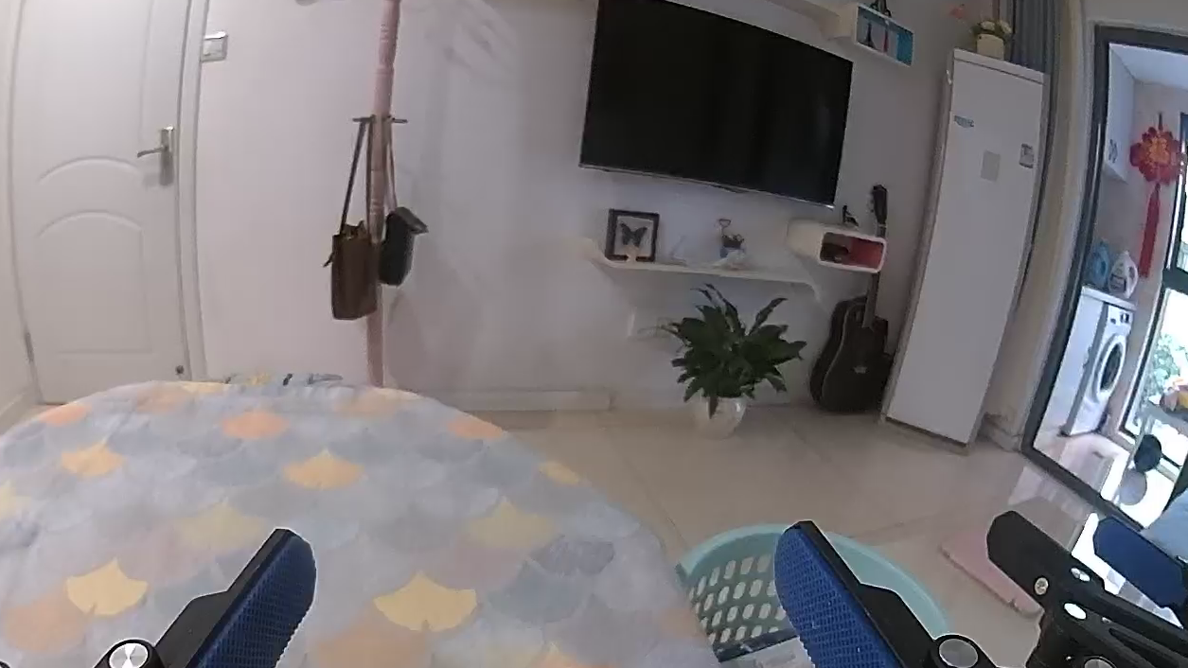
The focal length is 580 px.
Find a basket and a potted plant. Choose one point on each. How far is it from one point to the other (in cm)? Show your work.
Basket: at (727, 575), depth: about 50.5 cm
Potted plant: at (727, 358), depth: about 190.9 cm
Gap in the image plane: about 50.1 cm
Depth gap = 190.9 - 50.5 = 140.4 cm
Total distance = sqrt(gap in the image plane^2 + depth gap^2) = sqrt(50.1^2 + 140.4^2) = 149.1 cm
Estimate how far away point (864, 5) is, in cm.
180.6
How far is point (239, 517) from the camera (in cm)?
33.5
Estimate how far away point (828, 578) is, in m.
0.086
